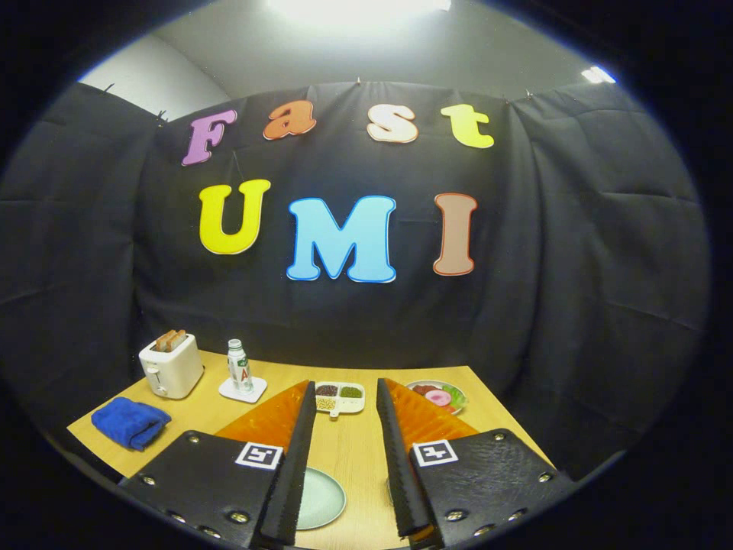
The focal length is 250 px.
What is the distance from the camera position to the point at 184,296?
863 mm

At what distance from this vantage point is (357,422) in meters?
0.547

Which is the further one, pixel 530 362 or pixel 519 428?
pixel 530 362

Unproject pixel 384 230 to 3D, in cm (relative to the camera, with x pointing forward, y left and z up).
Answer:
(83.1, -6.2, 17.2)

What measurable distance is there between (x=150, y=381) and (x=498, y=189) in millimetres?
1416

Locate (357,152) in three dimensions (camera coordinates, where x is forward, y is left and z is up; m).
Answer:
(0.830, 0.021, 0.524)

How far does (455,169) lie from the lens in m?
0.830

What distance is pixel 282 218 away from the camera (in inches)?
32.99

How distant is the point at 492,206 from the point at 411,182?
1.058ft

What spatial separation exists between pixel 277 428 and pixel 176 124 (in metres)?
1.634

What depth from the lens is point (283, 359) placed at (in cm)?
86.6

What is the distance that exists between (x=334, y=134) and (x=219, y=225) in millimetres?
608

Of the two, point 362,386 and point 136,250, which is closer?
point 362,386

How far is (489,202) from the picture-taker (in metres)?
0.833

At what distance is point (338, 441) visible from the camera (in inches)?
18.15

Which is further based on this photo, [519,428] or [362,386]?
[362,386]

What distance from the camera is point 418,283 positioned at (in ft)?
2.769

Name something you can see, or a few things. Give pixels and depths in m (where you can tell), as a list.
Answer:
- round pale-green plate (321, 497)
- light wooden table (350, 451): 0.427 m
